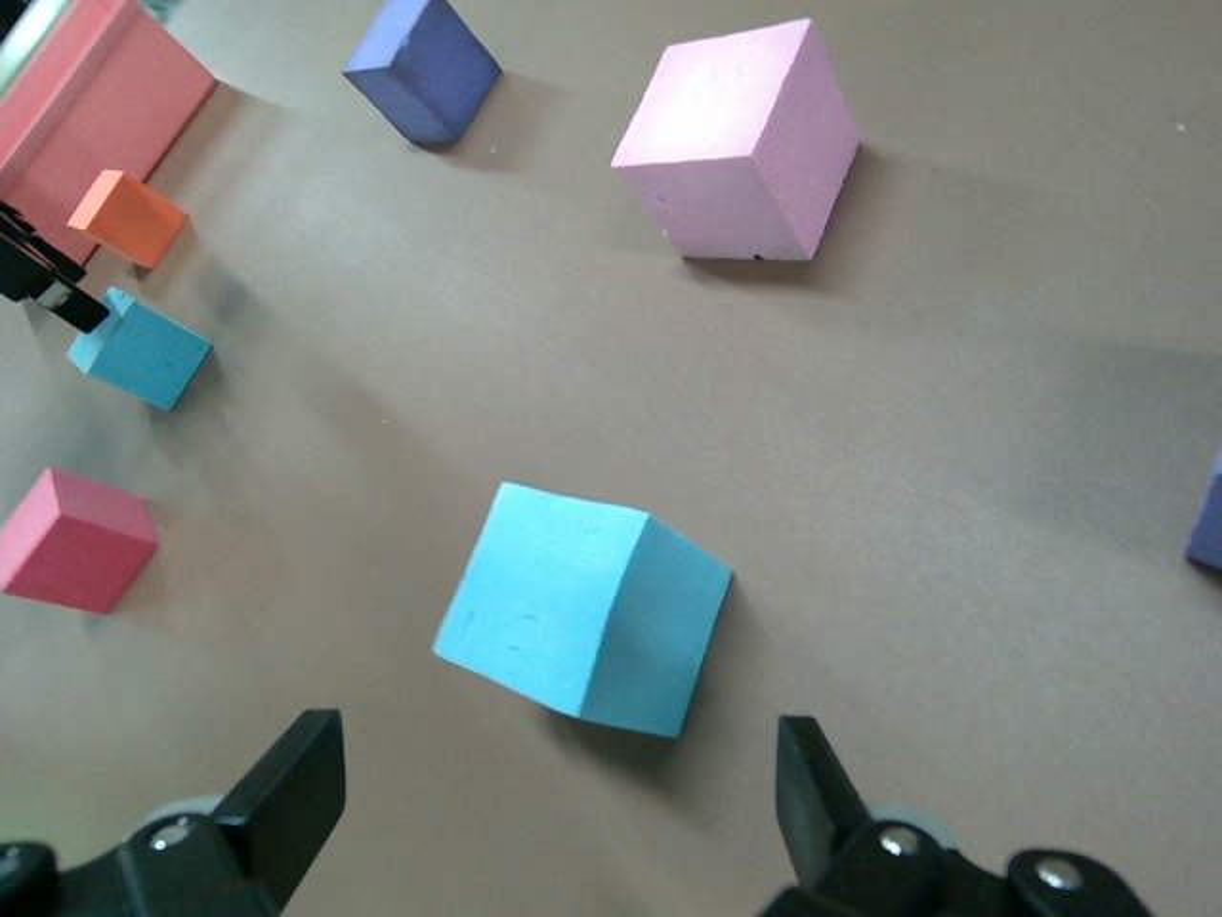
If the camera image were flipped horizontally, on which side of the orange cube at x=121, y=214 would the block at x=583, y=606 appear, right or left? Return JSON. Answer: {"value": "left"}
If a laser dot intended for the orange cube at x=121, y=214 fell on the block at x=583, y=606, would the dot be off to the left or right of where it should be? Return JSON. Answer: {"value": "right"}
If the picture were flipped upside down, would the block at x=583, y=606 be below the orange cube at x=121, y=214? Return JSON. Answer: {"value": "no"}
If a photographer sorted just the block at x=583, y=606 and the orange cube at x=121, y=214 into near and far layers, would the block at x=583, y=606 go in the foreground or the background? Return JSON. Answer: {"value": "the foreground"}
